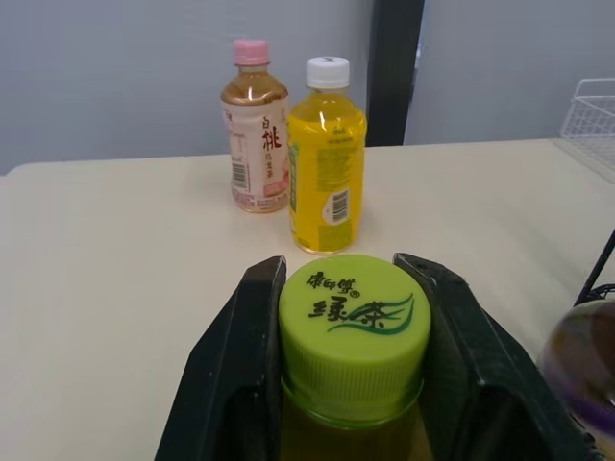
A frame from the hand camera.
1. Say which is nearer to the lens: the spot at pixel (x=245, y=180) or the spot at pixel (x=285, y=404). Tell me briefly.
The spot at pixel (x=285, y=404) sits closer.
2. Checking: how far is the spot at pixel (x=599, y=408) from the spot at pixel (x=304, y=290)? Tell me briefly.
Just about 9.0 cm.
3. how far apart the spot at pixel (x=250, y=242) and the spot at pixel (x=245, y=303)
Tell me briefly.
Roughly 27.8 cm in a straight line.
